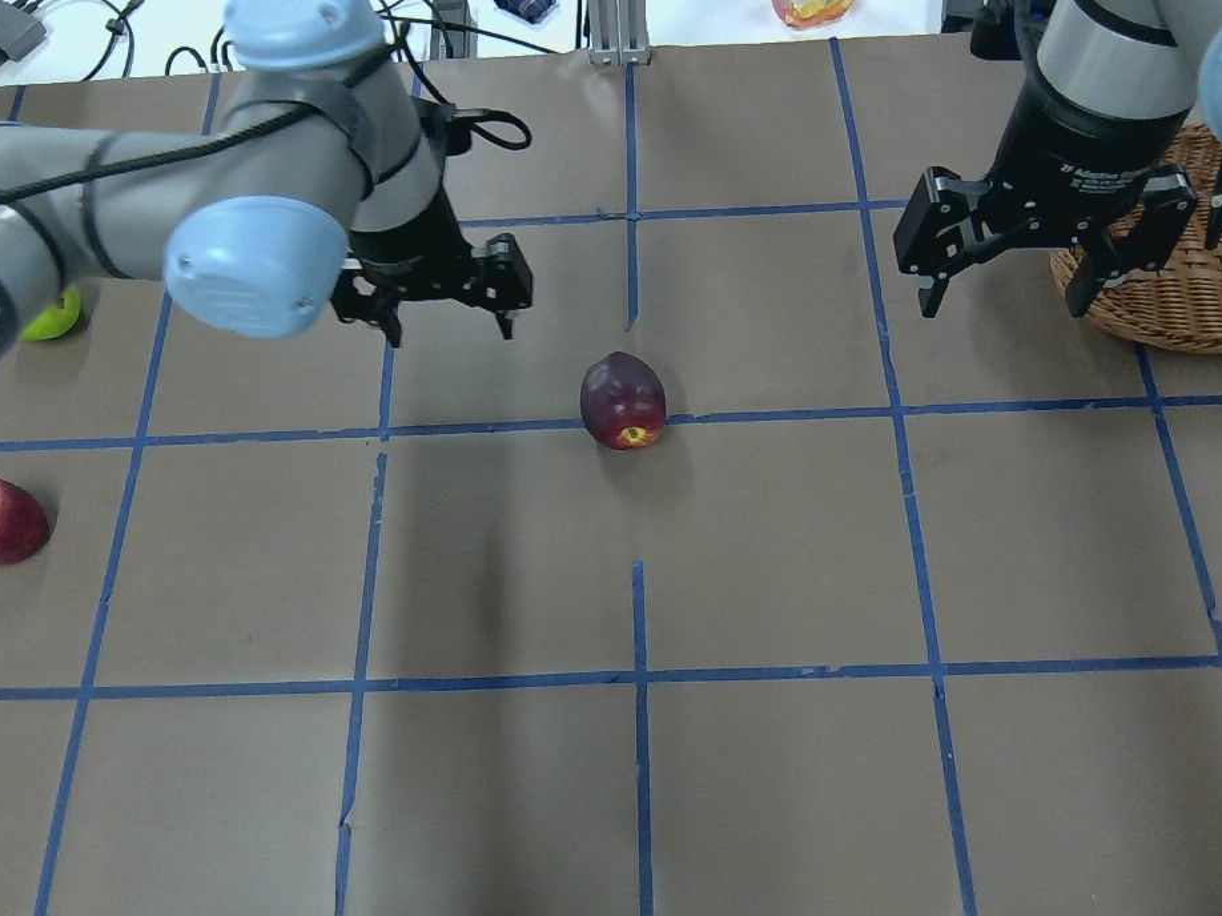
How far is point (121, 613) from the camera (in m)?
0.833
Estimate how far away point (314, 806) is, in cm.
75.9
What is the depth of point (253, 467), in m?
0.889
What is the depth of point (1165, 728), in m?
0.748
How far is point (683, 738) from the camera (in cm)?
76.5
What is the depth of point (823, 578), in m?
0.809
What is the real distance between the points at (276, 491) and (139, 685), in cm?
20.0
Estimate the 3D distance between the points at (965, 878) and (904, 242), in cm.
49.2
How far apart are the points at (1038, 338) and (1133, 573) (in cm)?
23.6
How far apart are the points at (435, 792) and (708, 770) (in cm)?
22.2
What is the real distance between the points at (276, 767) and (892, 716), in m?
0.511
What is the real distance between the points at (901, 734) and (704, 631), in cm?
17.8
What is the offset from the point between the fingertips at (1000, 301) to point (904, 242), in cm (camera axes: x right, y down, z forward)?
-7.4, -2.8, -4.2
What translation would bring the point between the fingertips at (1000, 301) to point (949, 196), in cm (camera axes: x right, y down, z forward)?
-6.5, -4.3, -9.1
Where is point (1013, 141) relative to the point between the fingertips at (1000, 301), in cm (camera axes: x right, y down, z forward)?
-4.1, -6.4, -11.6
